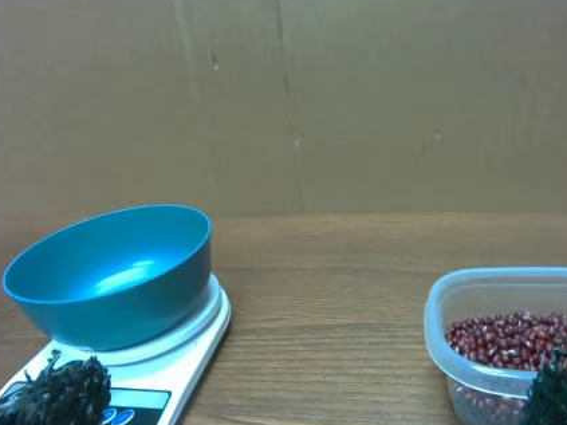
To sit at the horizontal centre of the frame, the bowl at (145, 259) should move right.
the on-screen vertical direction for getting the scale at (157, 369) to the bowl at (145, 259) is up
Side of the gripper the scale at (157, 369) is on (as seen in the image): left
